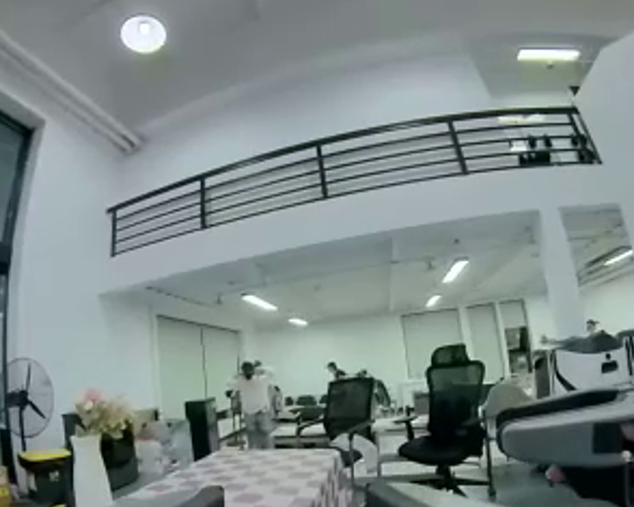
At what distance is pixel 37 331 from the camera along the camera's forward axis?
2638 millimetres

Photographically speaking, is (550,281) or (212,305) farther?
(212,305)

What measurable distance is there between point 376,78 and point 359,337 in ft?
15.212

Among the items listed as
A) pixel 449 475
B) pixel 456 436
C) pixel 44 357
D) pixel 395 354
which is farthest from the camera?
pixel 395 354

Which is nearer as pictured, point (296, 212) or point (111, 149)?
point (296, 212)

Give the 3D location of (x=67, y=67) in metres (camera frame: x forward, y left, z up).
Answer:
(3.245, 2.921, 2.430)

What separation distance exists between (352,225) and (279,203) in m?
0.905

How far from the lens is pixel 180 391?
4494mm

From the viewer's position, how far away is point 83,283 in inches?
133.88

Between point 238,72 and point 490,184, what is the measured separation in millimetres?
3351

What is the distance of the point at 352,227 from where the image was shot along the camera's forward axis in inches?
125.72

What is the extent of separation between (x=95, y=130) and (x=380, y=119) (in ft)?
12.282

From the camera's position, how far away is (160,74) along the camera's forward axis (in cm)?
398.0

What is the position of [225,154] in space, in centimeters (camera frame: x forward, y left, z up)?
(403.7, 112.3, 126.9)

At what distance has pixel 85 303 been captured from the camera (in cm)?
335.7

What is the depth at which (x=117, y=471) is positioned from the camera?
2467 millimetres

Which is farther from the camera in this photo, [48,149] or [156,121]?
[156,121]

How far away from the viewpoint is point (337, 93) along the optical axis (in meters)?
3.968

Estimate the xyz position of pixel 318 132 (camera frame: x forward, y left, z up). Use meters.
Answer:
(3.832, -0.019, 1.416)

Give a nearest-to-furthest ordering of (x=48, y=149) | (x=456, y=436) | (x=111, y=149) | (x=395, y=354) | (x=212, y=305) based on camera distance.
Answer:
(x=456, y=436) < (x=48, y=149) < (x=111, y=149) < (x=212, y=305) < (x=395, y=354)

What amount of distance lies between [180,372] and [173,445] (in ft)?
4.410

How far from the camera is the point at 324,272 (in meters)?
4.325

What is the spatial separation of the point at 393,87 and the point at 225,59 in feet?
6.894
